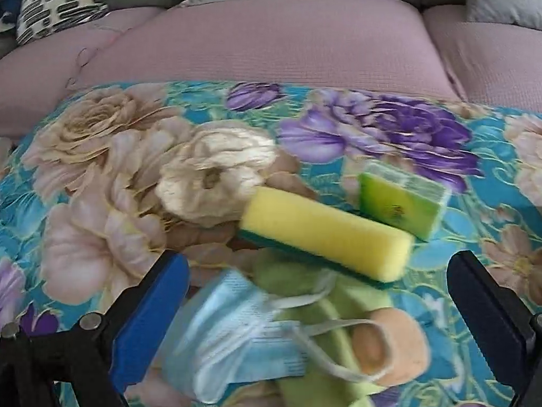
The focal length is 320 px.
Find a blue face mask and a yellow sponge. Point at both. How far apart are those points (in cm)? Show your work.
Blue face mask: pixel (233, 333), depth ≈ 16.0 cm
Yellow sponge: pixel (325, 230), depth ≈ 16.6 cm
Gap across the image ≈ 8.0 cm
Depth gap = 16.6 - 16.0 = 0.6 cm
Straight-line distance = sqrt(gap across the image^2 + depth gap^2) = sqrt(8.0^2 + 0.6^2) = 8.0 cm
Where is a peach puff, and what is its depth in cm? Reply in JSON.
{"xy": [396, 340], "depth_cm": 15.6}
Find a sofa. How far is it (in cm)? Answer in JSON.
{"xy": [295, 48], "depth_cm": 48.6}
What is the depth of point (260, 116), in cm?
35.0
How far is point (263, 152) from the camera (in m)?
0.27
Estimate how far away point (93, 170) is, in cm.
28.4
